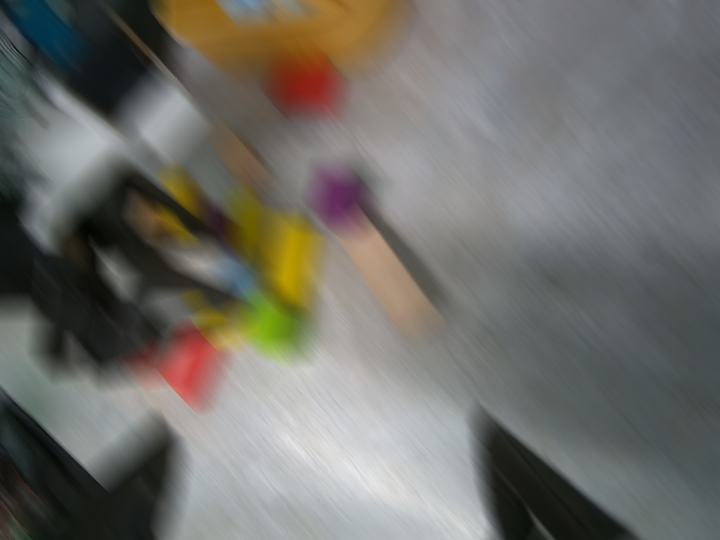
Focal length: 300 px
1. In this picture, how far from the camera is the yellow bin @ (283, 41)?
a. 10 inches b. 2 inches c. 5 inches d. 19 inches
a
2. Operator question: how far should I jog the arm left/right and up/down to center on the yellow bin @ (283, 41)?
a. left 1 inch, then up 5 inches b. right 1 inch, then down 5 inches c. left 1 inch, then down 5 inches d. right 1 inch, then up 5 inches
a
